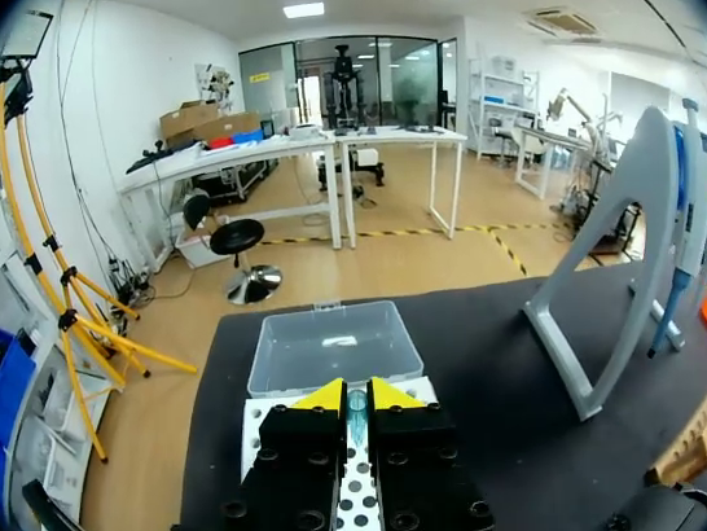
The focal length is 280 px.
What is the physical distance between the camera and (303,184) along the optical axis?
3.060 metres

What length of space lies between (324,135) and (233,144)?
0.597 m

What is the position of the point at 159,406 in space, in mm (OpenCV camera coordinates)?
(-909, 643, 923)

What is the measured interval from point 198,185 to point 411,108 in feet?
14.366

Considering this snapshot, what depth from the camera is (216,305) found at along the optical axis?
147.5cm

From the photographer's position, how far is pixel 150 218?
195.1 centimetres

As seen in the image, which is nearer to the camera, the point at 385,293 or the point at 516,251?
the point at 385,293

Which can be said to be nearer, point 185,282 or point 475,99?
point 185,282

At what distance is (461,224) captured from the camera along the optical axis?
2.079 m

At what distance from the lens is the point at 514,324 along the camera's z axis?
0.284m

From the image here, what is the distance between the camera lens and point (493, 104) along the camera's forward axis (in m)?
3.354

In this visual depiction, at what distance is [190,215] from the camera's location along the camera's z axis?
46.68 inches

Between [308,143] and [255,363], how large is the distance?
1.420 m

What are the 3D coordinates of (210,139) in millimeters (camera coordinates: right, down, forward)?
(-1433, -1285, 2291)

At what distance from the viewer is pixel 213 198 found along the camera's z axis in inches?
105.18

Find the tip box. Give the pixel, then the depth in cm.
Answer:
[253, 416], 15.5 cm

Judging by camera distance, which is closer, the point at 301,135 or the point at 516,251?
the point at 301,135

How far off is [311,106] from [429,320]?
563.3 centimetres
